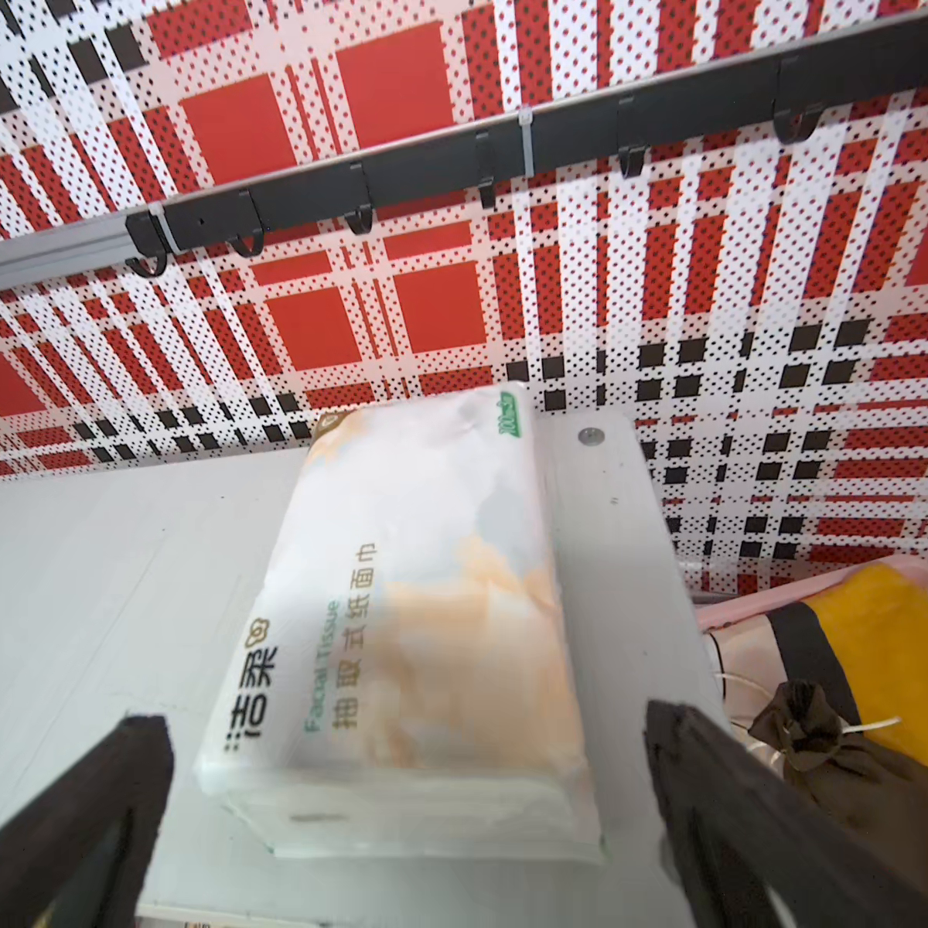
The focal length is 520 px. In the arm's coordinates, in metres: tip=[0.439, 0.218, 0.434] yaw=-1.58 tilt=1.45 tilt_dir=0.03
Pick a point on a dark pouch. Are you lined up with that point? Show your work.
Dark pouch: pixel (837, 755)
Spot straight below the gripper: (470, 904)
Offset right in the image ≈ 0.210 m
Offset up in the image ≈ 0.127 m
Image right, in the arm's axes = (cos(yaw), sin(yaw)) = (cos(-1.58), sin(-1.58)) = (-0.009, -1.000)
Image up, in the arm's axes = (-sin(yaw), cos(yaw)) = (1.000, -0.009)
Move = offset right × image right + offset up × image up = 0.210 × (-0.009, -1.000) + 0.127 × (1.000, -0.009) = (0.125, -0.211) m
Goal = tip + move = (0.439, 0.218) + (0.125, -0.211) = (0.564, 0.007) m
Distance to move = √(0.125² + (-0.211)²) = 0.245 m
Lined up (within 0.02 m)? 0.245 ≥ 0.02, so no
